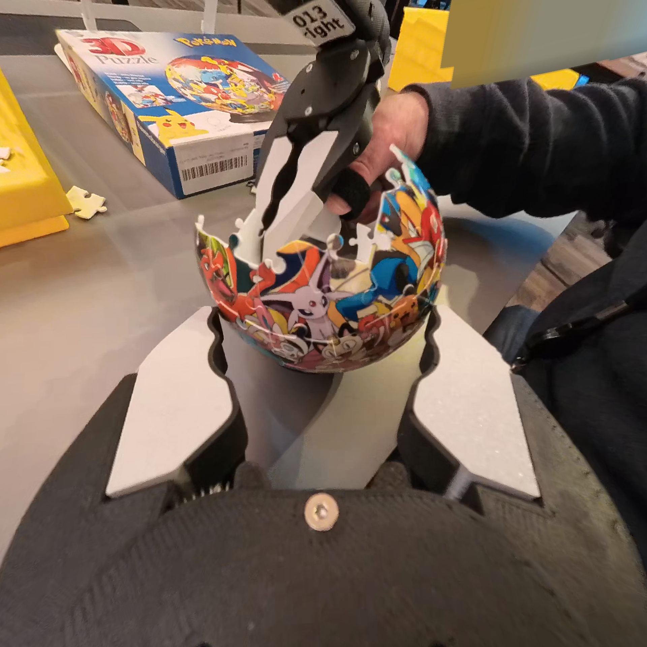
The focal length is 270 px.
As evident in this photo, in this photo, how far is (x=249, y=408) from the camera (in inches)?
6.76

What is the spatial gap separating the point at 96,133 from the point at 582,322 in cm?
45.2

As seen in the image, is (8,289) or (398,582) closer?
(398,582)

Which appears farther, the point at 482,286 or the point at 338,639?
the point at 482,286

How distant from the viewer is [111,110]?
251 mm

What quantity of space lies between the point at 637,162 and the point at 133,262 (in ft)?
1.402

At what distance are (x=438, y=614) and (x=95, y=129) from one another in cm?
41.7

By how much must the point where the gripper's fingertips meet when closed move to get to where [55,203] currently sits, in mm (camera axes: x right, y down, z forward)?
(-173, -67, 32)

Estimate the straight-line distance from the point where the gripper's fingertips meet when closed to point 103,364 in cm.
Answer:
14.1

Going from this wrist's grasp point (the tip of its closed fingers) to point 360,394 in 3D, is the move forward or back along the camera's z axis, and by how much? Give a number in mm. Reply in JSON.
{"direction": "forward", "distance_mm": 51}

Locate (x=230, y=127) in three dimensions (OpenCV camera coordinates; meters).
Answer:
(-0.084, -0.178, 0.246)

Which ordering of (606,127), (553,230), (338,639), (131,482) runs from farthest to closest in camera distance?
(553,230) > (606,127) > (131,482) > (338,639)

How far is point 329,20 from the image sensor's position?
0.165 meters

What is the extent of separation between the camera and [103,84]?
0.237m

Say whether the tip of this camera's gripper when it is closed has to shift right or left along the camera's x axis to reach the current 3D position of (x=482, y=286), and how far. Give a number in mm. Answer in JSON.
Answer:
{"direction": "right", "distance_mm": 168}

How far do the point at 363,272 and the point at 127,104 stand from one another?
0.900 feet

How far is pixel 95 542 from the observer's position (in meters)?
0.049

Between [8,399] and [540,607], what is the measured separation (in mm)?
227

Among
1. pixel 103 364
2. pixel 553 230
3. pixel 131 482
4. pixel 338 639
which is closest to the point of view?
pixel 338 639

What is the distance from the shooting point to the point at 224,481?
0.144 metres

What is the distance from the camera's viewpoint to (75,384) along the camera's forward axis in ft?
0.514

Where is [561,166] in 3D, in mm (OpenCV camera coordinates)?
(219, -145, 250)

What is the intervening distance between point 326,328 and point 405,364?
0.442 feet

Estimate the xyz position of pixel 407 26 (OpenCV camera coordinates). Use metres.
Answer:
(0.144, -0.508, 0.465)

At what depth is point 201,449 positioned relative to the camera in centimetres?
6.3

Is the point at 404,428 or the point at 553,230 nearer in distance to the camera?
the point at 404,428

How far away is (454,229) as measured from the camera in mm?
334
